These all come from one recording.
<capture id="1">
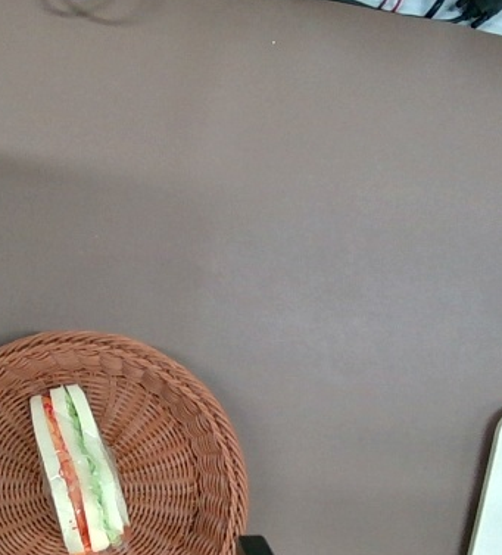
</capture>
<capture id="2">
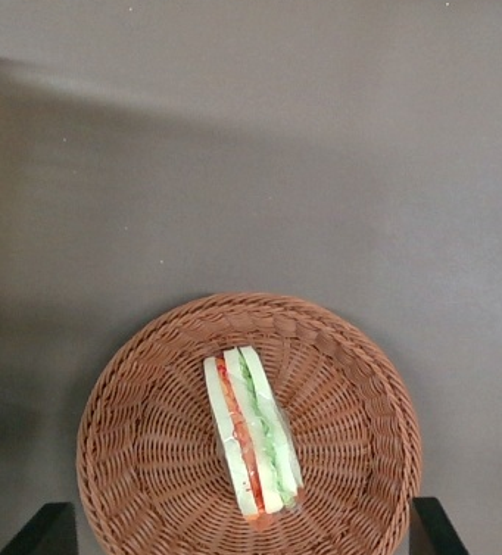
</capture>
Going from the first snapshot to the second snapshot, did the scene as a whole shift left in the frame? No
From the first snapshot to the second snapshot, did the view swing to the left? Yes
